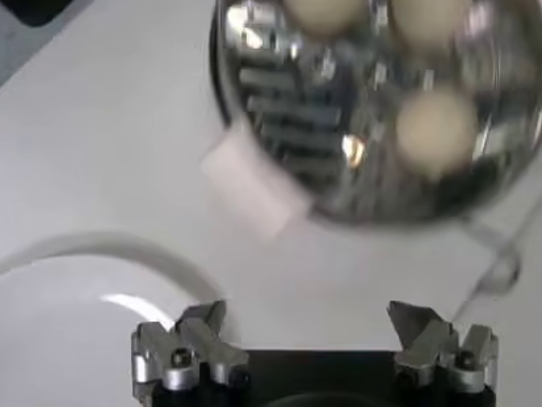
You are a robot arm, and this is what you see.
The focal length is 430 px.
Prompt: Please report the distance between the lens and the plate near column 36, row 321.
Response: 464 millimetres.

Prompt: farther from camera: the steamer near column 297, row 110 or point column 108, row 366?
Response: Point column 108, row 366.

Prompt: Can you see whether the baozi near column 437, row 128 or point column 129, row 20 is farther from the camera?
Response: Point column 129, row 20.

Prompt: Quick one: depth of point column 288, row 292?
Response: 529 millimetres.

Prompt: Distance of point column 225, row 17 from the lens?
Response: 329 millimetres.

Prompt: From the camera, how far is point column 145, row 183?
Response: 497 millimetres.

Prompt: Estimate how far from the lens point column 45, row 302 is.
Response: 464 millimetres.

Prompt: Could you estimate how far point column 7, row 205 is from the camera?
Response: 470 millimetres.

